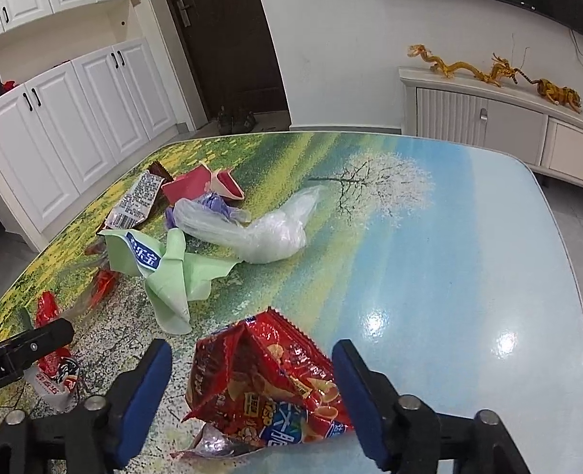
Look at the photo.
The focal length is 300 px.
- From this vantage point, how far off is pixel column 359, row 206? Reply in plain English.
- In this image, the depth of pixel column 359, row 206 is roughly 24.3 centimeters.
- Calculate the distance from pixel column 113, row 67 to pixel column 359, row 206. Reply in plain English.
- The estimated distance from pixel column 359, row 206 to pixel column 113, row 67 is 211.3 centimeters.
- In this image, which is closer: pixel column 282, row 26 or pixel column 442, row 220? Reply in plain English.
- Of pixel column 282, row 26 and pixel column 442, row 220, the camera is closer to pixel column 442, row 220.
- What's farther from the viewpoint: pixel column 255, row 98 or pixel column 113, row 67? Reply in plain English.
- Between pixel column 255, row 98 and pixel column 113, row 67, the object deeper in the scene is pixel column 255, row 98.
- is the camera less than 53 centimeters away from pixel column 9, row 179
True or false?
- false
